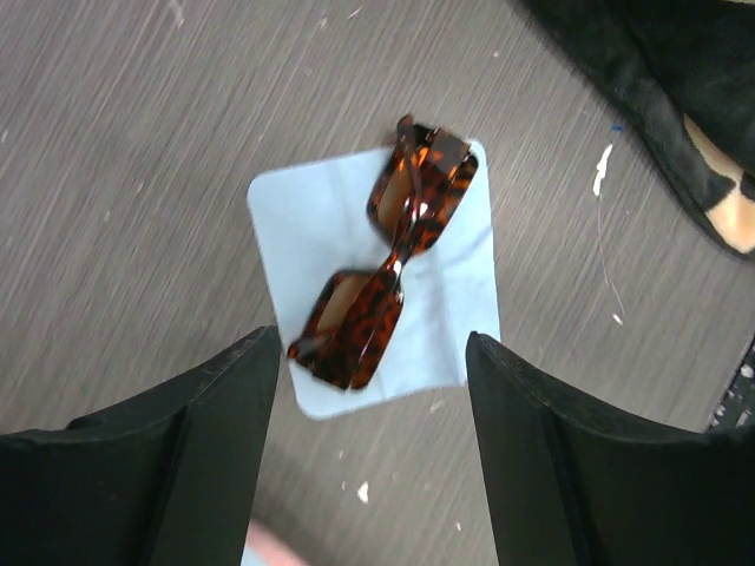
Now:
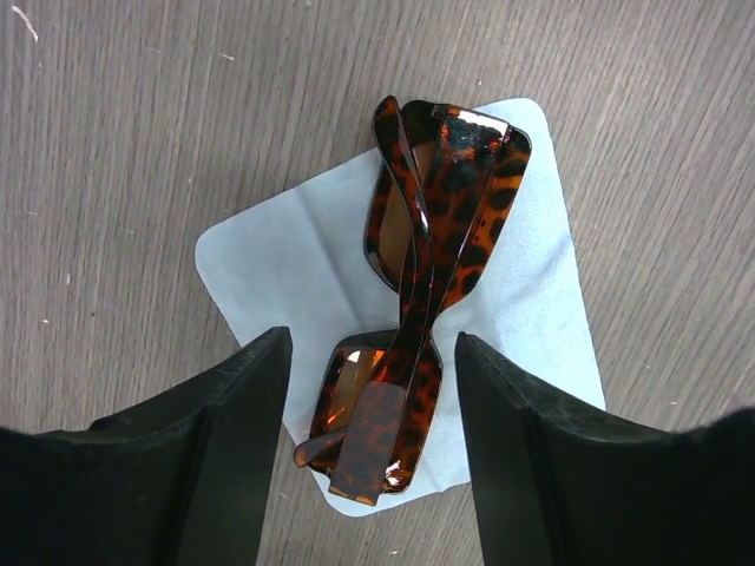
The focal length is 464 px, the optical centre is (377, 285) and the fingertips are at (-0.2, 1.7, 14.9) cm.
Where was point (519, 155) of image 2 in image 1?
[471, 168]
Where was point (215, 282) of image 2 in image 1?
[257, 211]
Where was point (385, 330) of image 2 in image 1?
[369, 268]
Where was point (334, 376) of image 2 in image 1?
[327, 295]
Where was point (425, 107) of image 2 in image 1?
[421, 129]
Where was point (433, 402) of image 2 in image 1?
[393, 327]
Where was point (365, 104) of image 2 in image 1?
[385, 120]
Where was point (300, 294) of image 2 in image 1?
[316, 232]
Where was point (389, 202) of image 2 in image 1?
[391, 181]
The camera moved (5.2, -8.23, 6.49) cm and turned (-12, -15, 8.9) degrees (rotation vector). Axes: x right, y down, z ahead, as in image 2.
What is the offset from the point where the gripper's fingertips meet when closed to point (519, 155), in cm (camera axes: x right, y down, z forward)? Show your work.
Same point in image 1: (471, 168)
Lens distortion: small
Corrected for the turn = (471, 168) rotated by (12, 15, -8.9) degrees = (591, 13)
Shift in y = 13 - 155 = -142 px
Pixels from centre = 13 - 285 = -272 px
Depth = (focal length × move down - pixels from centre × move ahead) / shift = (464 × (-8.23) - (-272) × 6.49) / (-142) = (-3818.72 - (-1765.28)) / (-142) = -2053.44 / (-142) = 14.5 cm
Right of the camera = (x - centre x) × depth / focal length = (519 - 377) × 14.5 / 464 = 4.4 cm
Down from the camera = (y - centre y) × depth / focal length = (155 - 285) × 14.5 / 464 = -4.1 cm
From the fingertips = (right, down, depth) - fingertips = (4.4, -4.1, 14.5) - (-0.2, 1.7, 14.9) = (4.6, -5.8, -0.4) cm
If I closed now, would that point be between the fingertips? no
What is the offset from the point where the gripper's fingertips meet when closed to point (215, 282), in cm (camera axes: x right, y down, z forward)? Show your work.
Same point in image 1: (257, 211)
Lens distortion: small
Corrected for the turn = (257, 211) rotated by (12, 15, -8.9) degrees = (360, 122)
Shift in y = 122 - 282 = -160 px
Pixels from centre = 122 - 285 = -163 px
Depth = (focal length × move down - pixels from centre × move ahead) / shift = (464 × (-8.23) - (-163) × 6.49) / (-160) = (-3818.72 - (-1057.87)) / (-160) = -2760.85 / (-160) = 17.3 cm
Right of the camera = (x - centre x) × depth / focal length = (215 - 377) × 17.3 / 464 = -6.0 cm
Down from the camera = (y - centre y) × depth / focal length = (282 - 285) × 17.3 / 464 = -0.1 cm
From the fingertips = (right, down, depth) - fingertips = (-6.0, -0.1, 17.3) - (-0.2, 1.7, 14.9) = (-5.8, -1.8, 2.4) cm
If I closed now, would that point be between the fingertips? no
